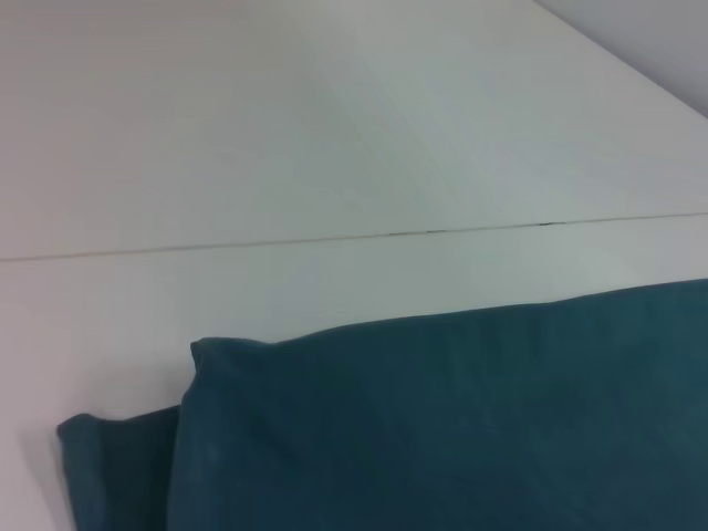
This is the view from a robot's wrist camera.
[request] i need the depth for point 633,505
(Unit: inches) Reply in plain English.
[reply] I'd estimate 12.2 inches.
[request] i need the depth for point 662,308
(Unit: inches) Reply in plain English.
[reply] I'd estimate 18.2 inches.
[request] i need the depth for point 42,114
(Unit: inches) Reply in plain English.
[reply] I'd estimate 16.8 inches.
